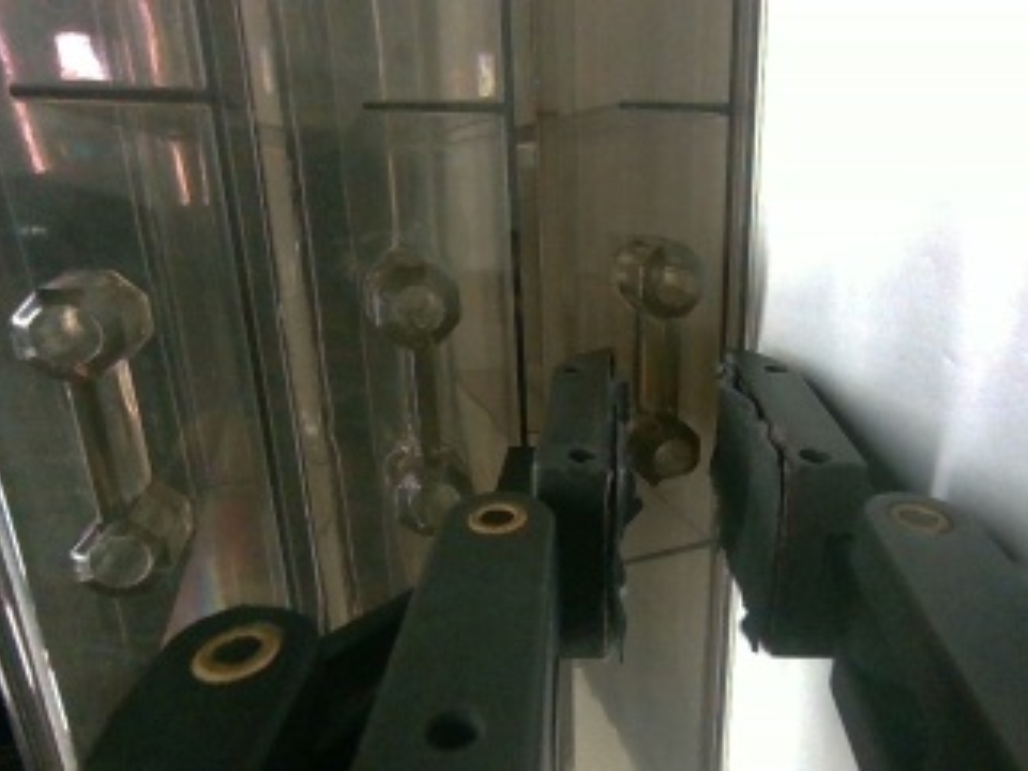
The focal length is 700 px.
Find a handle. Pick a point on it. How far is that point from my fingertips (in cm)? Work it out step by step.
Where the fingertips would meet: pixel (667, 426), depth ~ 11.2 cm
Handle: pixel (81, 319), depth ~ 6.5 cm
Ahead = object depth - fingertip depth = 6.5 - 11.2 = -4.7 cm
Right of the fingertips ~ -6.0 cm
Down from the fingertips ~ -1.3 cm
Total distance = sqrt(ahead**2 + right**2 + down**2) = sqrt((-4.7)**2 + (-6.0)**2 + (-1.3)**2) = 7.7 cm
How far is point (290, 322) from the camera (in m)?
0.076
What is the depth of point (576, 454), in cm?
7.4
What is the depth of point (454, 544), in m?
0.062
